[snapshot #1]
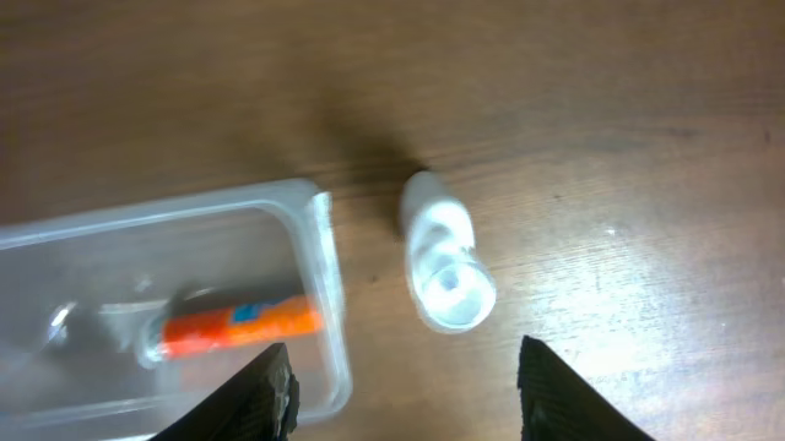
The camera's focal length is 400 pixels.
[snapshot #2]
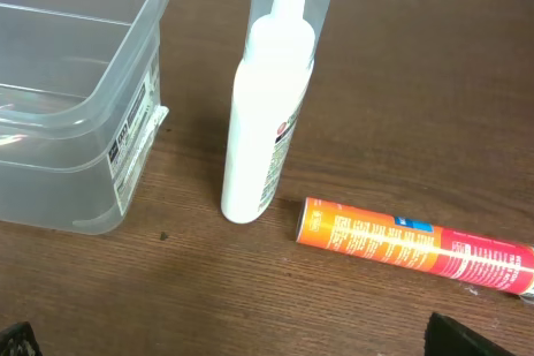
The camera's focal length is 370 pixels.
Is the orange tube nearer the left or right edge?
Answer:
Right.
